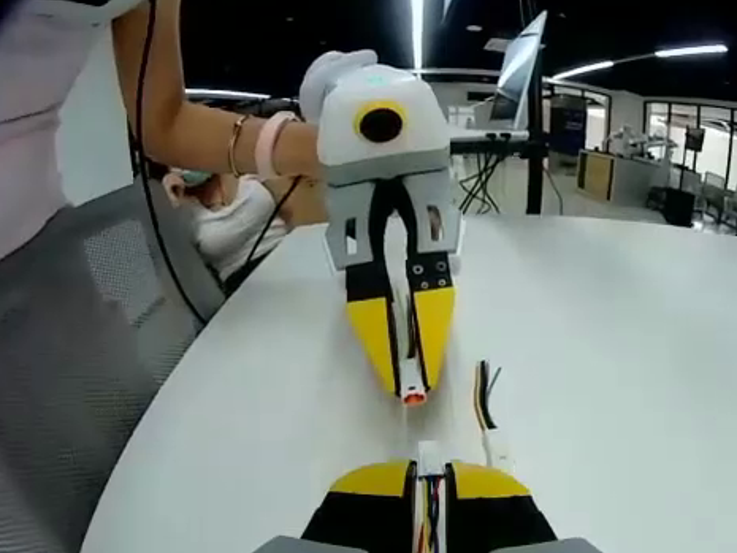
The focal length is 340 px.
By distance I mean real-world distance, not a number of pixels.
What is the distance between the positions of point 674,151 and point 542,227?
543.8 cm

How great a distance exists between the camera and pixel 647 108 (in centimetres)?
401.4

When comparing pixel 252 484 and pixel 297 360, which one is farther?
pixel 297 360

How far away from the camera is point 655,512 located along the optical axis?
85mm

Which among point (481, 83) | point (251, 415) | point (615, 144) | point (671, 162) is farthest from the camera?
point (481, 83)

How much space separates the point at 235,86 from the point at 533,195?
5668mm

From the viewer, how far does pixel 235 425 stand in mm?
189

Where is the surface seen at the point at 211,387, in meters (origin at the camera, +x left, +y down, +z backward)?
(0.123, 0.079, -0.225)

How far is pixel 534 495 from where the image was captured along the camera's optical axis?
0.120 m

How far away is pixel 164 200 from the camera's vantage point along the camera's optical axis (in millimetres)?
319

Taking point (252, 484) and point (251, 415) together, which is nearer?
point (252, 484)

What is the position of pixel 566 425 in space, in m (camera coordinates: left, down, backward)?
(-0.112, 0.085, -0.154)

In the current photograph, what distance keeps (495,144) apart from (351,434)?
0.517 meters

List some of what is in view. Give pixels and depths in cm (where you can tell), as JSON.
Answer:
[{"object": "loose cable", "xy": [484, 417]}, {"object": "white plug", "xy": [428, 458], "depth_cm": 11.7}]

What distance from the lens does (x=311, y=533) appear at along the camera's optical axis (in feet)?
0.193

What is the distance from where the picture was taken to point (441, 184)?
0.622ft

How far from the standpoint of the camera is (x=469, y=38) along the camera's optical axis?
407.8cm

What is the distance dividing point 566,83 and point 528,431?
22.297ft
